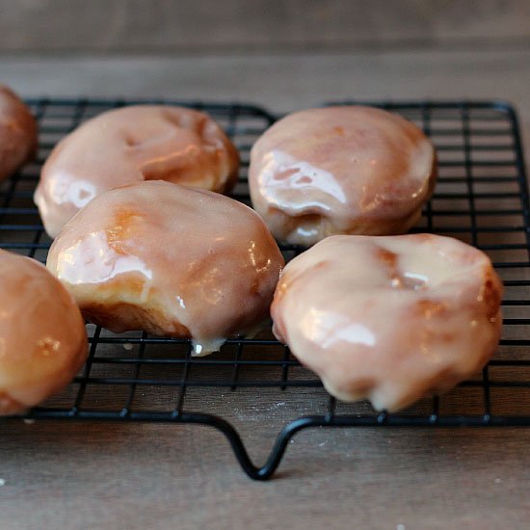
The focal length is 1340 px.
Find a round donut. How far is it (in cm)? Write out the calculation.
Location: (169, 262)
Edge pixels: (51, 247), (277, 278)
Apparent size = sqrt((277 - 51)^2 + (278 - 247)^2) = 228 px
Real size: about 7.7 cm
Depth = focal length * real size / apparent size = 1340 * 7.7 / 228 = 45.3 cm
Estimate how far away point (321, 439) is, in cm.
44.7
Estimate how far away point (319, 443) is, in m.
0.446
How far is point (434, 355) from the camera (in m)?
0.413
